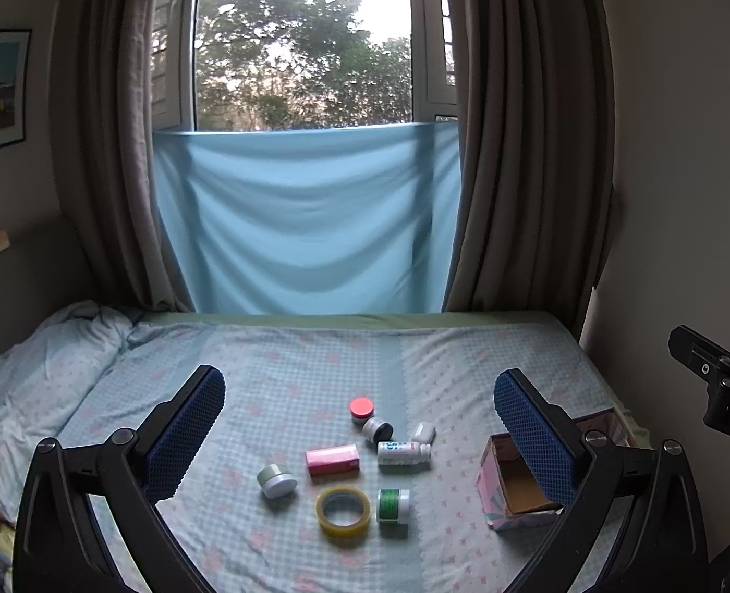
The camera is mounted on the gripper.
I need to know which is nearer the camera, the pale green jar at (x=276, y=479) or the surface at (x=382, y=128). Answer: the pale green jar at (x=276, y=479)
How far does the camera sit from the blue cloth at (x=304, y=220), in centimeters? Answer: 115.8 cm
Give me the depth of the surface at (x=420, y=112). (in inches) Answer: 38.8 in
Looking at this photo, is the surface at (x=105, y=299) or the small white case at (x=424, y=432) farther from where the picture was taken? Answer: the surface at (x=105, y=299)
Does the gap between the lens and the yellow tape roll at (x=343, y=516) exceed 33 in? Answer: nope
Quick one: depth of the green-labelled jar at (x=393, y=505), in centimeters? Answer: 46.1 cm
